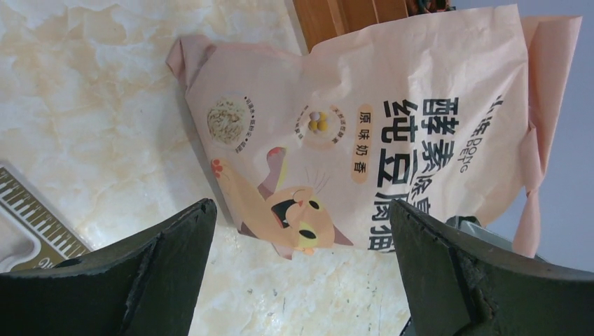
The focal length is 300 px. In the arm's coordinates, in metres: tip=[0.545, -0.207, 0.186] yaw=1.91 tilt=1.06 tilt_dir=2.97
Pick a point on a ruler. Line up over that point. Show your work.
Ruler: pixel (56, 243)
Spot straight below the gripper: (182, 188)
Gap right in the image ≈ -0.090 m
Gap up in the image ≈ -0.034 m
Image right, in the arm's axes = (cos(yaw), sin(yaw)) = (cos(1.91), sin(1.91)) = (-0.333, 0.943)
Image up, in the arm's axes = (-sin(yaw), cos(yaw)) = (-0.943, -0.333)
Move = gap right * image right + gap up * image up = -0.090 * (-0.333, 0.943) + (-0.034) * (-0.943, -0.333) = (0.062, -0.074) m
Goal = tip + move = (0.545, -0.207) + (0.062, -0.074) = (0.607, -0.281) m
Length of the move = sqrt(0.062^2 + (-0.074)^2) = 0.097 m
Lined up already (within 0.02 m)? 0.097 >= 0.02, so no
